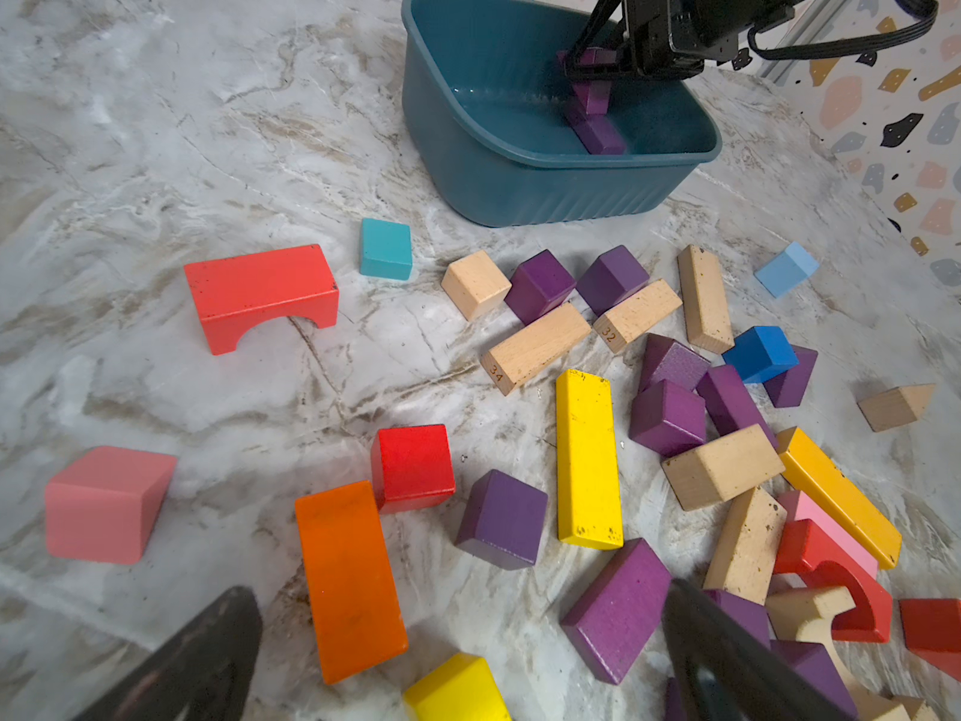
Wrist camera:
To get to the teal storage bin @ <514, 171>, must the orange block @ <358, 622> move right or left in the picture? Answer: right
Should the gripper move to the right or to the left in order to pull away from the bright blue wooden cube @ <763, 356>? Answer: left
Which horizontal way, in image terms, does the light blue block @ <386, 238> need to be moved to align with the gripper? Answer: right
